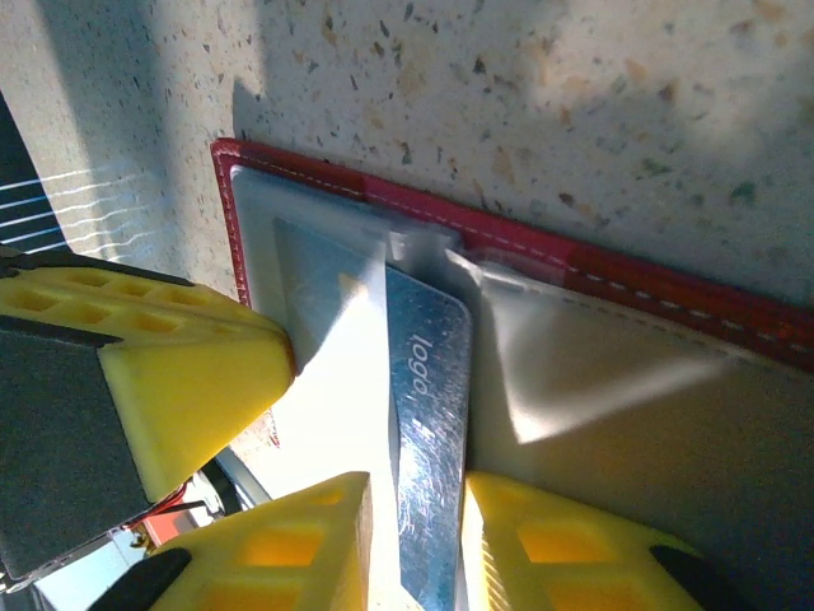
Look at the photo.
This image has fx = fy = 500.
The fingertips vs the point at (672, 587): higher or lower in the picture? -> In the picture, the fingertips appear higher than the point at (672, 587).
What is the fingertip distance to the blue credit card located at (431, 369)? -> 2.5 cm in a straight line.
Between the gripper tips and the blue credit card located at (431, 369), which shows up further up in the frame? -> The blue credit card located at (431, 369) is further up in the frame.
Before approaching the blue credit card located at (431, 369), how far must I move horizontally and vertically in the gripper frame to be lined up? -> Shift 0.3 cm to the right and 2.4 cm up.
